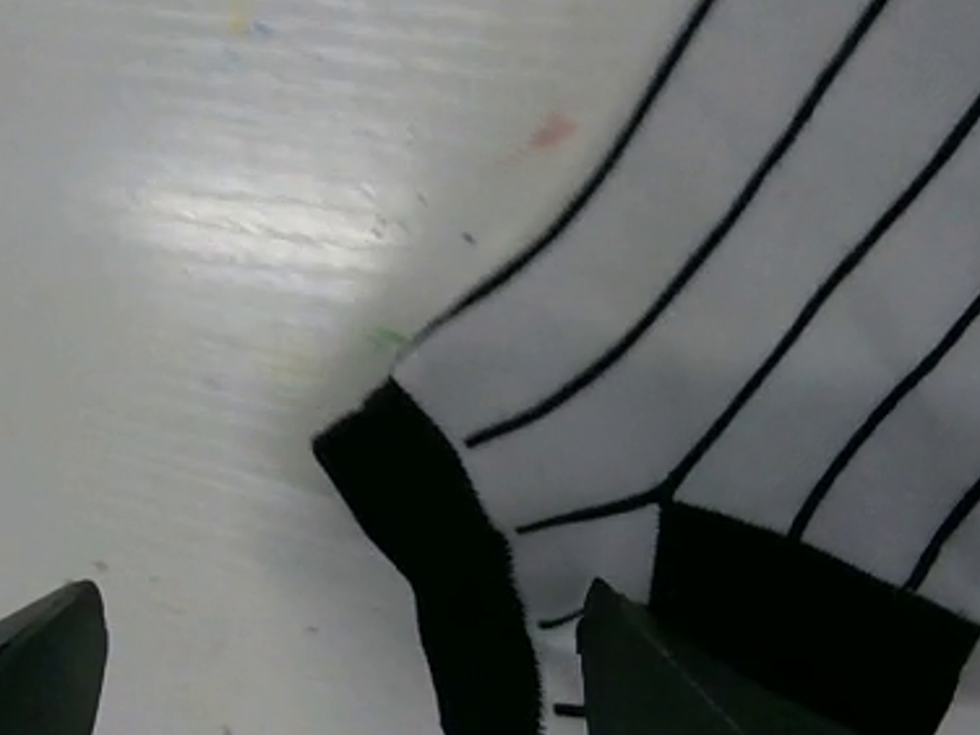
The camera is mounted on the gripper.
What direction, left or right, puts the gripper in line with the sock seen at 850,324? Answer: right
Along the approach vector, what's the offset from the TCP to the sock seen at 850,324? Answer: 0.022 m
